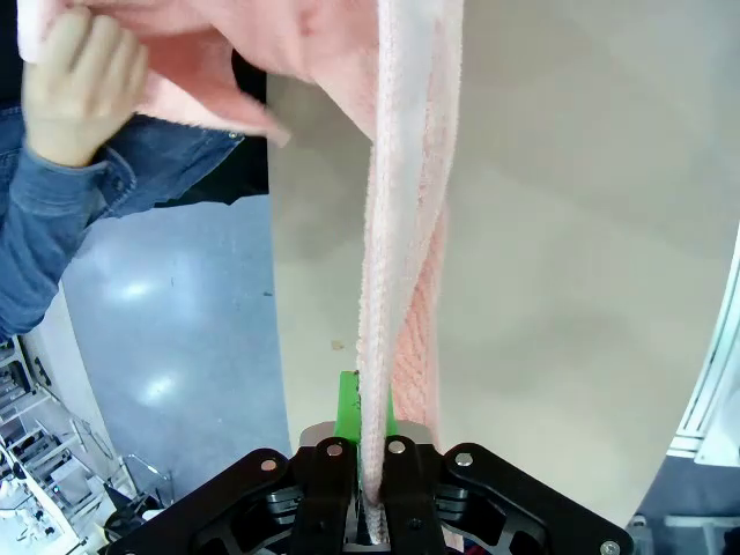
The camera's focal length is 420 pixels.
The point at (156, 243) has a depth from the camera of 200.1 cm.
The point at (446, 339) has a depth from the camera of 52.5 cm.
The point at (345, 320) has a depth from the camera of 57.6 cm.
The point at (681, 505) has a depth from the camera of 134.0 cm.
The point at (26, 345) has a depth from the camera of 359.2 cm.
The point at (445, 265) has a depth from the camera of 49.5 cm.
